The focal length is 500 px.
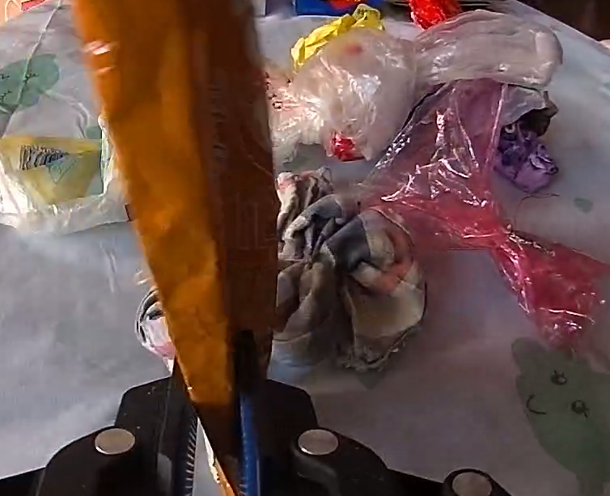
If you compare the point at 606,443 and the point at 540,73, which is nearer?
the point at 606,443

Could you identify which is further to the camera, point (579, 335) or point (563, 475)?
point (579, 335)

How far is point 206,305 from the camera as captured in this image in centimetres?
8.1

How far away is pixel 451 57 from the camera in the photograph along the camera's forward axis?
198 mm

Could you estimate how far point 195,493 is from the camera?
0.404 feet

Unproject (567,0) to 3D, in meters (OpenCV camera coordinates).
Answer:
(1.927, -1.657, 2.845)

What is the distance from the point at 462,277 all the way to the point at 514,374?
48 millimetres

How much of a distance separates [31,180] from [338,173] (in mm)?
136

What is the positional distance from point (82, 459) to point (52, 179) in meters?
0.141

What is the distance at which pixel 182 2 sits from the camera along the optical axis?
57 millimetres

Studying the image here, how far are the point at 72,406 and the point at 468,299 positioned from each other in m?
0.149

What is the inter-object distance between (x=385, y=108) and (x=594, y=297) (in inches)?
4.27

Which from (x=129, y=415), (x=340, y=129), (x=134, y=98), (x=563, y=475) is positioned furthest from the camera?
(x=340, y=129)

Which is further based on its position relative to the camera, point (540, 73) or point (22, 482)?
point (540, 73)

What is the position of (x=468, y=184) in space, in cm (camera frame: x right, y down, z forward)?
(6.3, -2.3, 18.4)

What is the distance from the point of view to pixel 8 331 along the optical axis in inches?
5.91

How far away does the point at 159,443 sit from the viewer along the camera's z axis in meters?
0.080

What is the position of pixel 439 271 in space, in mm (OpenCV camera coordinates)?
(56, 10, 200)

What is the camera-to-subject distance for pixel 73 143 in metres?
0.202

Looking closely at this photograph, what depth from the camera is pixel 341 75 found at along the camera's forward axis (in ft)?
0.627

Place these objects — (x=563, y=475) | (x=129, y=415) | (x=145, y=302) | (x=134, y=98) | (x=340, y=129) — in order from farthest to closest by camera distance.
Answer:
(x=340, y=129) > (x=145, y=302) > (x=563, y=475) > (x=129, y=415) > (x=134, y=98)

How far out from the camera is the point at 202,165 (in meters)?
0.069

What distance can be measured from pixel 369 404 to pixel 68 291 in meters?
0.114
